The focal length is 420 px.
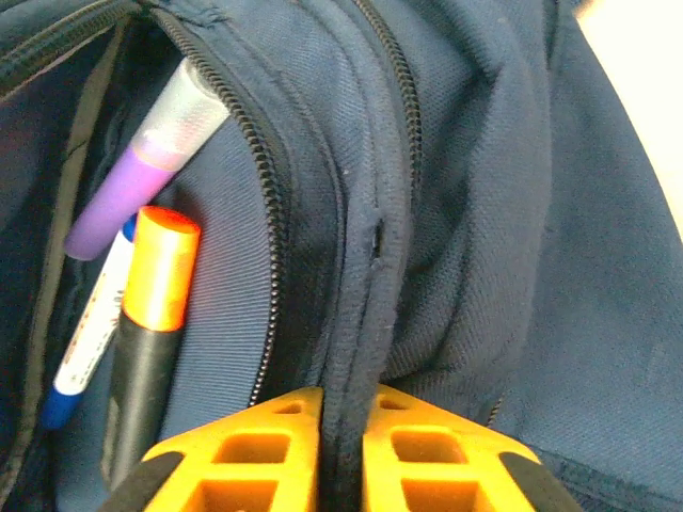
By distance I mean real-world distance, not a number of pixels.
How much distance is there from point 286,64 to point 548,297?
0.10 meters

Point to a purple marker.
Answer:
(138,179)

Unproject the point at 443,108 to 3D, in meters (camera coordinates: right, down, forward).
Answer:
(0.023, -0.032, 0.092)

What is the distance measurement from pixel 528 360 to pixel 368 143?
92 mm

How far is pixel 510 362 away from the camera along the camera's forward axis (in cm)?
10.1

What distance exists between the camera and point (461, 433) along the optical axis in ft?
0.23

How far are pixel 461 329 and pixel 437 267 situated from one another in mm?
14

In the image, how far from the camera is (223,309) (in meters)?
0.11

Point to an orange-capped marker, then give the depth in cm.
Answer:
[155, 309], 11.7 cm

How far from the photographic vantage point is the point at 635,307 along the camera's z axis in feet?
0.40

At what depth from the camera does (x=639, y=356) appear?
0.12 metres

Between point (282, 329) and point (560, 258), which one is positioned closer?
point (282, 329)

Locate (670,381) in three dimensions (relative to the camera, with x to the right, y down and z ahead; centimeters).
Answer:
(9.4, 3.6, 11.8)

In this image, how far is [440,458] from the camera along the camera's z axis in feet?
0.24

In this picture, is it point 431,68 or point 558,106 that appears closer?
point 431,68

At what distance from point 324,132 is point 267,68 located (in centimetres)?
1.9

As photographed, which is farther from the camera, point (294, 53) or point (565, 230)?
point (565, 230)

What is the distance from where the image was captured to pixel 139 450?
131 millimetres

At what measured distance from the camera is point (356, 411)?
0.07 metres
